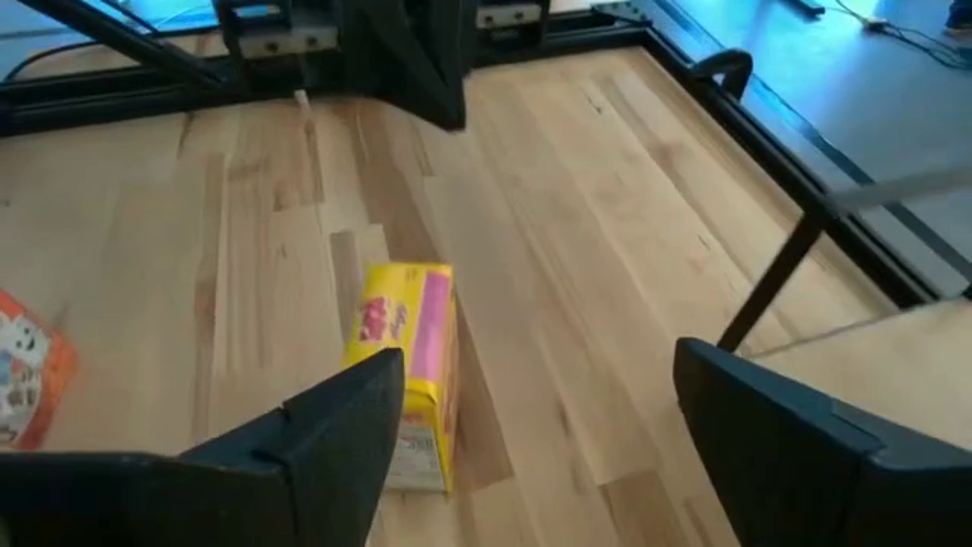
Input: Picture the gripper moving 20 centimeters forward the way it points: would its fingertips end up past the orange cardboard cereal box at (x=38, y=359)?
(A) Yes
(B) No
Output: (A)
Input: Measured from the camera's view, what's the offset of the orange cardboard cereal box at (x=38, y=359) from the yellow box at (x=406, y=304) in left/right, up/down and forward/back?
(A) left by 24.5 centimeters, then up by 3.9 centimeters, then forward by 8.5 centimeters
(B) right by 24.5 centimeters, then up by 3.9 centimeters, then forward by 8.5 centimeters
(C) left by 24.5 centimeters, then down by 3.9 centimeters, then forward by 8.5 centimeters
(D) right by 24.5 centimeters, then down by 3.9 centimeters, then forward by 8.5 centimeters
Output: (C)
